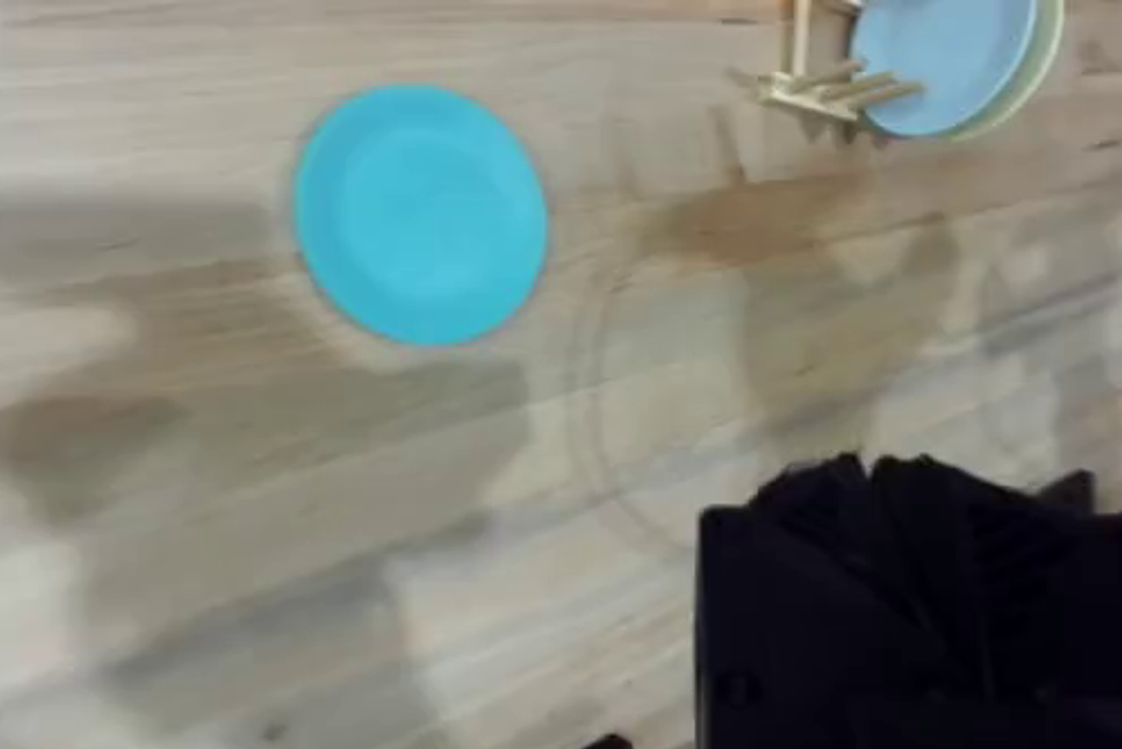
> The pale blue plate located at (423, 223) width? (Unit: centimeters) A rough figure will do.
Around 11cm across.
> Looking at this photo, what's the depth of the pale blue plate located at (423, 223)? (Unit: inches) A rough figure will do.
It's 15in away.
